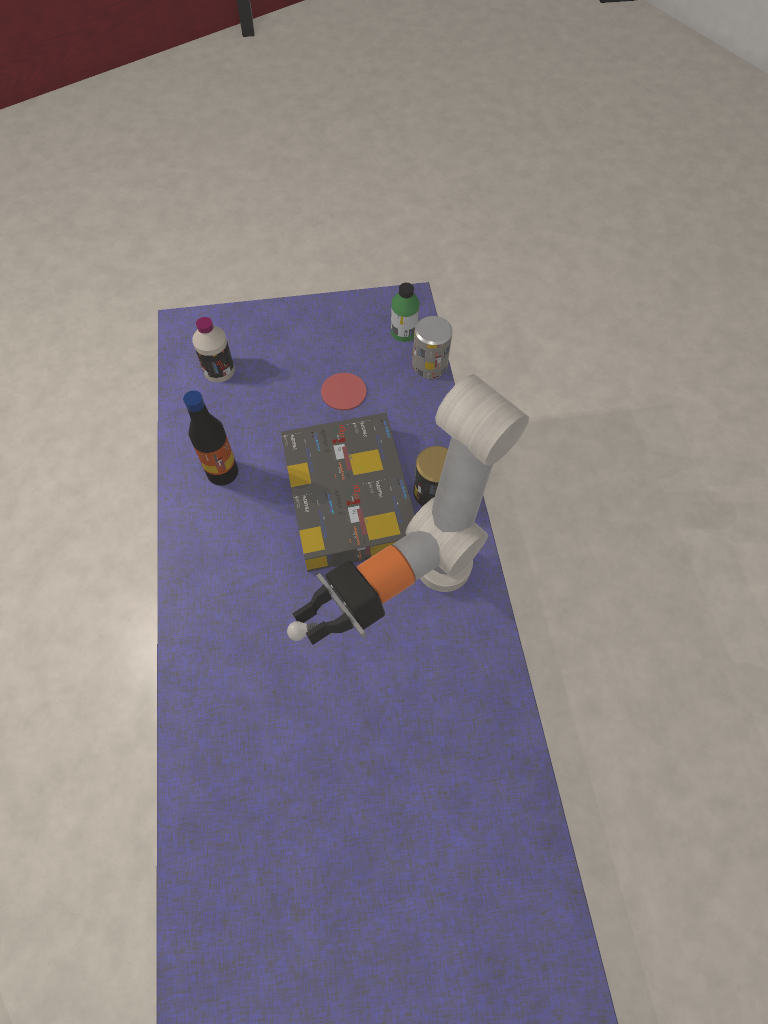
(1) Tell me if the spot at (203, 328) is beyond 7.2 feet from the camera.
Solution: No.
(2) Tell me if the bottle near (404, 313) is beyond 2.5 feet from the camera.
Solution: Yes.
(3) Tell me if the box near (346, 489) is beyond 2 feet from the camera.
Solution: Yes.
(4) Tell me if the coaster near (343, 391) is beyond 2 feet from the camera.
Solution: Yes.
(5) Tell me if the spot at (5, 289) is beyond 20 feet from the camera.
Solution: No.
(6) Tell me if the spot at (3, 690) is beyond 10 feet from the camera.
Solution: No.
